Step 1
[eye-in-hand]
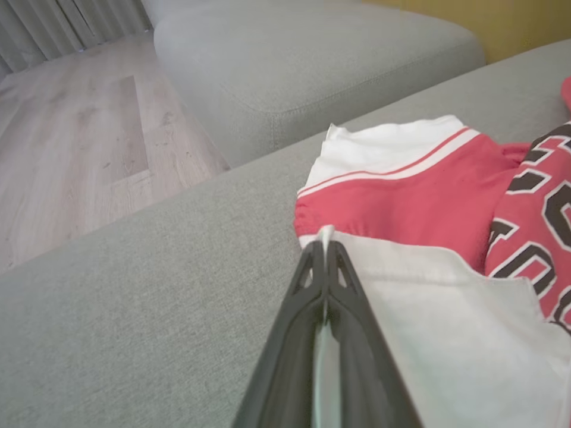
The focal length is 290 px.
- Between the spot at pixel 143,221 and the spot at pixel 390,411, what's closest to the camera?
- The spot at pixel 390,411.
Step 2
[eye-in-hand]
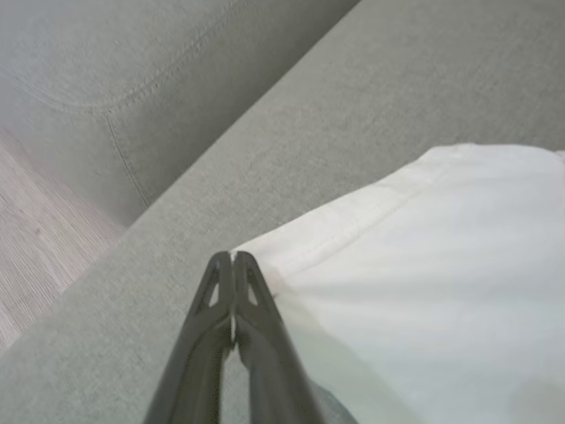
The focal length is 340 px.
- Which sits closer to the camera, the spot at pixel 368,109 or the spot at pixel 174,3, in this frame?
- The spot at pixel 368,109.
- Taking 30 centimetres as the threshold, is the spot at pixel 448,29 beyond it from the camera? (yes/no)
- No.
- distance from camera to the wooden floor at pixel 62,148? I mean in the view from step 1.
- 134.1 centimetres.
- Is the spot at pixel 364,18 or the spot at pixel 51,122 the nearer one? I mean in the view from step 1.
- The spot at pixel 364,18.
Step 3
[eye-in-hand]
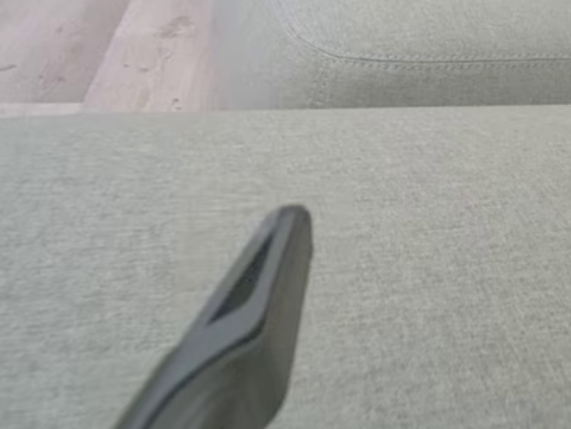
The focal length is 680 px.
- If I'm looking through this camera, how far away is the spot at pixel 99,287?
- 20.8 centimetres.
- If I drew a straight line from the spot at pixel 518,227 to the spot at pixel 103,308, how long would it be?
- 13.0 centimetres.
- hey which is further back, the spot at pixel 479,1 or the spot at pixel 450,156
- The spot at pixel 479,1.
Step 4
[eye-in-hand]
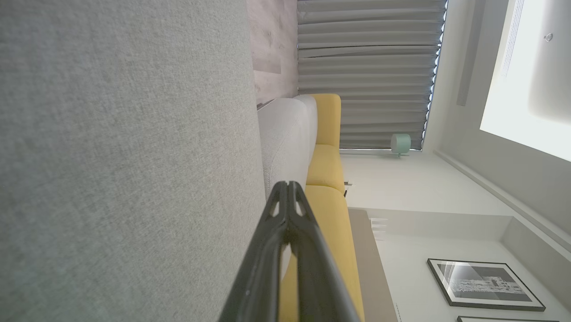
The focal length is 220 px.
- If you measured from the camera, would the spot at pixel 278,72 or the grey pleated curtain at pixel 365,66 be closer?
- The spot at pixel 278,72.
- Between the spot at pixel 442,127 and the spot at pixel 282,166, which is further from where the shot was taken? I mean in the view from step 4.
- The spot at pixel 442,127.
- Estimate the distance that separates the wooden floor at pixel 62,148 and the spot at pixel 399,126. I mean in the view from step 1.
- 151.0 centimetres.
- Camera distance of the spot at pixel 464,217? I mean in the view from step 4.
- 184.3 centimetres.
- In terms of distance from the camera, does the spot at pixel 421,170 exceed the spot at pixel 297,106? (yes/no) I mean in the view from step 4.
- Yes.
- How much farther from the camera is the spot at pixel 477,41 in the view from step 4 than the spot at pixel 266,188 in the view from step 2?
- 239.8 centimetres.
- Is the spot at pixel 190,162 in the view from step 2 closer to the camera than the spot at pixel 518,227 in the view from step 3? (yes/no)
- No.
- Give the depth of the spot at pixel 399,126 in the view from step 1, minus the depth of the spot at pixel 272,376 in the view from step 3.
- 19.4 centimetres.
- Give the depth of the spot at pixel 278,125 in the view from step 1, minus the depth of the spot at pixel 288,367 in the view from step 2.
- 40.9 centimetres.
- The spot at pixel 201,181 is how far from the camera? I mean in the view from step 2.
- 21.1 centimetres.
